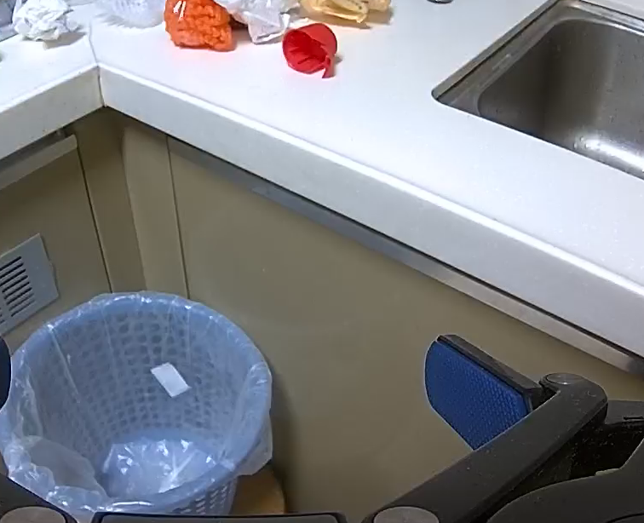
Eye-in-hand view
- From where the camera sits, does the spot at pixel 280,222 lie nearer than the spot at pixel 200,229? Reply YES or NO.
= YES
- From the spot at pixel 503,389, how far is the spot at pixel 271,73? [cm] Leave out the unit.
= 40.1
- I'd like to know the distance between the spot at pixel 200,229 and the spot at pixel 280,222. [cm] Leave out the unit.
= 10.7
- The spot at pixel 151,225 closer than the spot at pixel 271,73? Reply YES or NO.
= NO
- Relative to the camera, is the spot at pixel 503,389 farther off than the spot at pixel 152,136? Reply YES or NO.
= NO
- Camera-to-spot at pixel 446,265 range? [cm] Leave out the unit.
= 37.9
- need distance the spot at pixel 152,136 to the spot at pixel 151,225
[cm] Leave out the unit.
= 11.3
